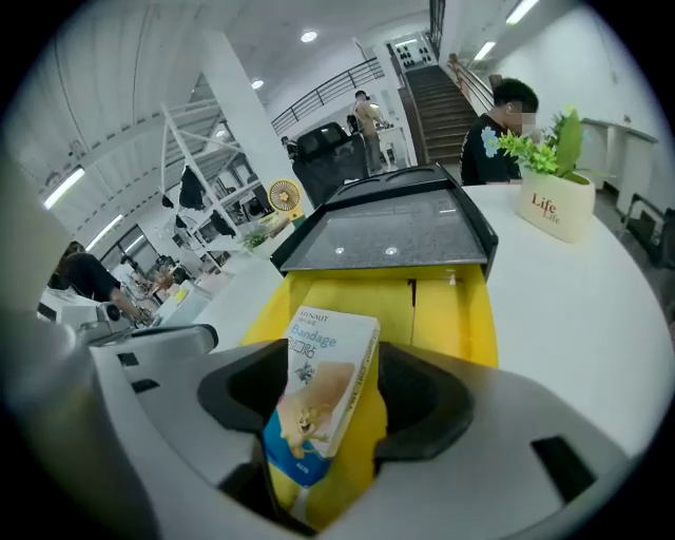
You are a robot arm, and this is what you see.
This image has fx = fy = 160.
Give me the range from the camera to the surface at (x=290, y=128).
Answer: 238.3 inches
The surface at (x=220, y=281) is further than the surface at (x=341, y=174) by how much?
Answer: 59.4 inches
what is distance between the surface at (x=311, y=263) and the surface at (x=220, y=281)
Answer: 122.6 inches
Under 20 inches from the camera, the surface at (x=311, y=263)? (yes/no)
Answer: yes
